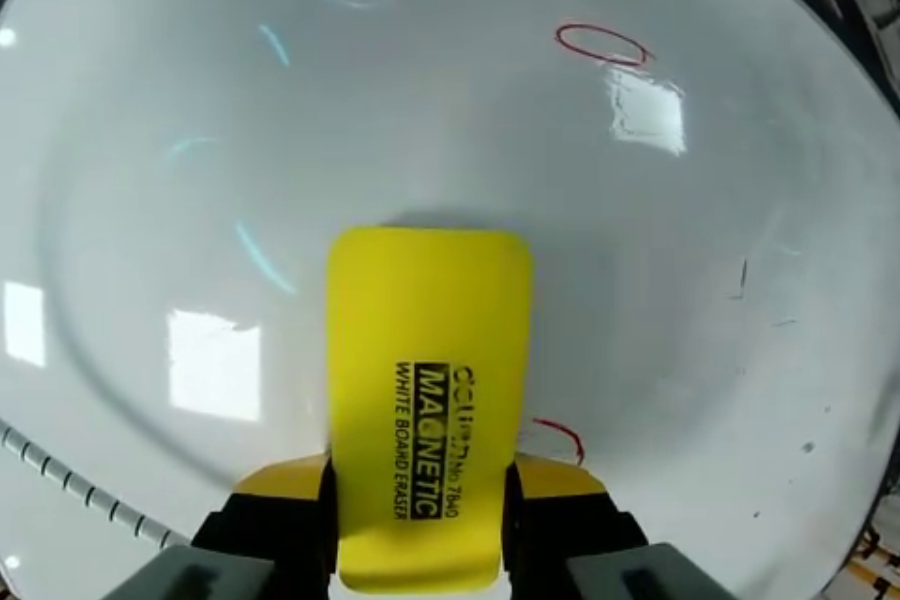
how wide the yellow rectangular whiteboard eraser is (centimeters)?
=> 4.4
